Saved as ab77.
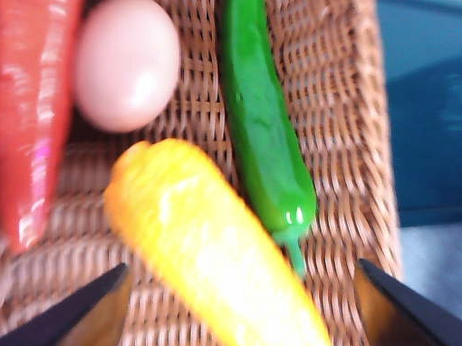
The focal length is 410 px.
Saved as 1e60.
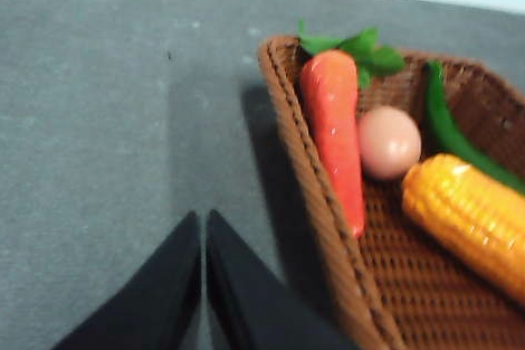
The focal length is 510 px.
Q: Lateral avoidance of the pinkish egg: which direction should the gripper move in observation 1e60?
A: left
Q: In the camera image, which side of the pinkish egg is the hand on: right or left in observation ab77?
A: right
